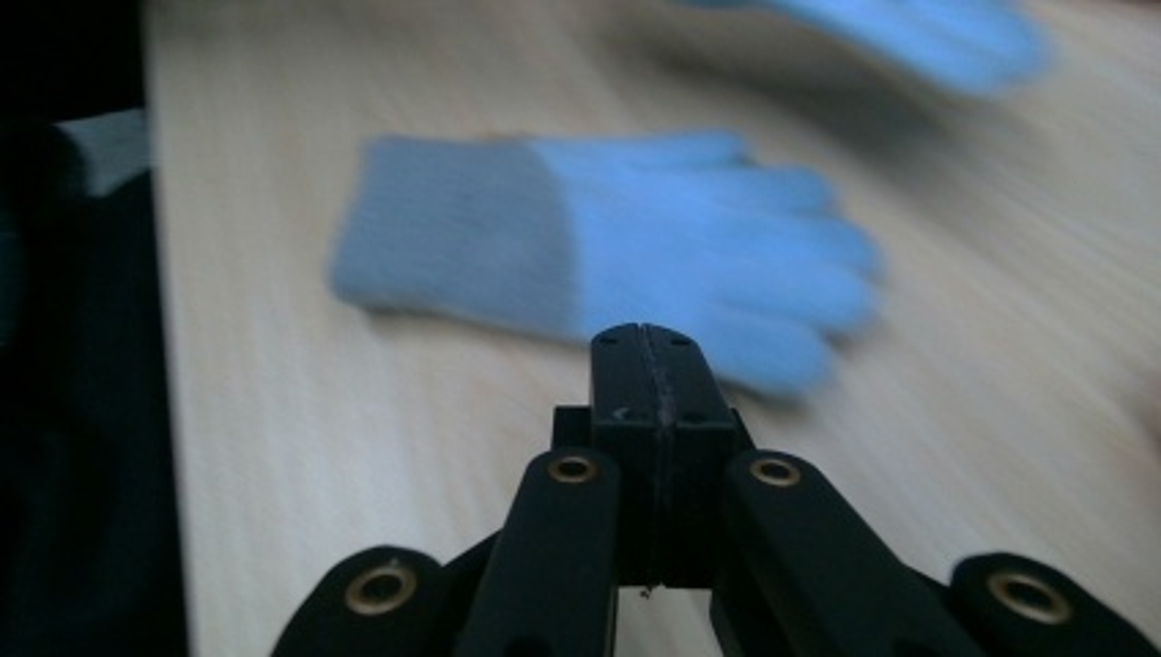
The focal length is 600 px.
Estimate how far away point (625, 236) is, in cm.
15.4
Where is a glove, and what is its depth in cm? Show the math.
Location: (557, 239)
Edge pixels: (363, 180), (872, 289)
Apparent span = sqrt((872 - 363)^2 + (289 - 180)^2) = 521 px
True span: about 14.2 cm
Distance = focal length * true span / apparent span = 600 * 14.2 / 521 = 16.4 cm
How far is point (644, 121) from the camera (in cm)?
18.4
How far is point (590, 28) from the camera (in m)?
0.214
